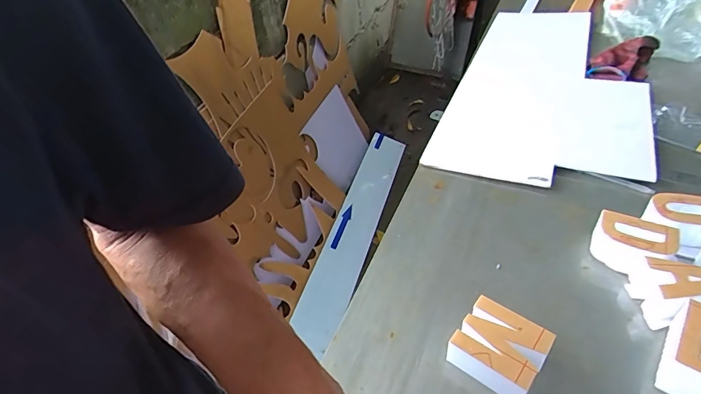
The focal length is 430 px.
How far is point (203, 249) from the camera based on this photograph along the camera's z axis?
308 millimetres

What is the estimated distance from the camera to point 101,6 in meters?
0.210

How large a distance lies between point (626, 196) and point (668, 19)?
52.2cm

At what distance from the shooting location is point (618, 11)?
1070 mm

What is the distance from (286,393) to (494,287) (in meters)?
0.367

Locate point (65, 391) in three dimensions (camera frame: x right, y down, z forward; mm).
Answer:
(-123, 84, 184)

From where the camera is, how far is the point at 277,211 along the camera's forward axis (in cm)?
144.6

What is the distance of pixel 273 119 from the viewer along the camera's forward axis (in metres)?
1.410

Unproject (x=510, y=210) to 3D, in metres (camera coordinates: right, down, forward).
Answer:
(0.230, 0.019, 0.618)

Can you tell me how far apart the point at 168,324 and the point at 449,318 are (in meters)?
0.324

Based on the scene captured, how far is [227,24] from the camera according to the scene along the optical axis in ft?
3.790

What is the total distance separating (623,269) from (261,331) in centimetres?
46.8

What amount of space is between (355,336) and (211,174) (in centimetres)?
29.4

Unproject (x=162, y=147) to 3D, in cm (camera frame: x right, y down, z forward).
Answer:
(-11.5, -3.0, 26.0)

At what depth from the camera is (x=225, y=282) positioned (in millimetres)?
297

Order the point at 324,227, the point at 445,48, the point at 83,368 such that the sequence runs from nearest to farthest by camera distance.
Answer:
the point at 83,368 → the point at 324,227 → the point at 445,48

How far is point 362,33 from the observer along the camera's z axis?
7.132ft

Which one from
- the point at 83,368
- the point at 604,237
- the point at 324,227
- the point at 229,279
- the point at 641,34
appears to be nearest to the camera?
the point at 83,368

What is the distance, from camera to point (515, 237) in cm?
58.6

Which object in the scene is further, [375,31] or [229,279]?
[375,31]

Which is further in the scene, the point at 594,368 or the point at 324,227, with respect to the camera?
the point at 324,227

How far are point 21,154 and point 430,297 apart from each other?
44.9 centimetres

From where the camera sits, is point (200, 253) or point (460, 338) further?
point (460, 338)
